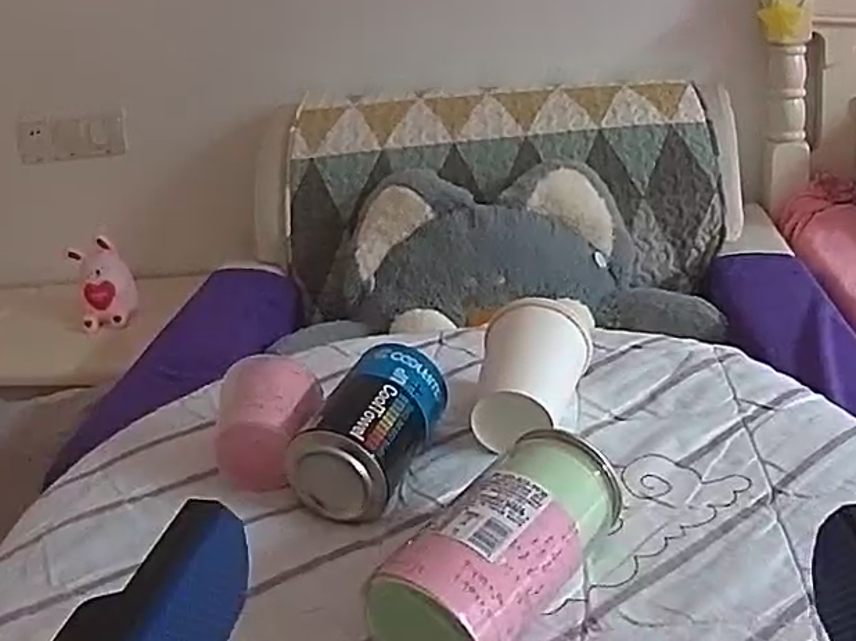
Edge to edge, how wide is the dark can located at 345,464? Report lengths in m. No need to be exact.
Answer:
0.06
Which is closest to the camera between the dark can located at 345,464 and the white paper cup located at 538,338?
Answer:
dark can
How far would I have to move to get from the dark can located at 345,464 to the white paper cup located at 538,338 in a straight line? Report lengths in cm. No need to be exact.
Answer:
16
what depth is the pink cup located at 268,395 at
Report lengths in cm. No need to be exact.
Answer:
50
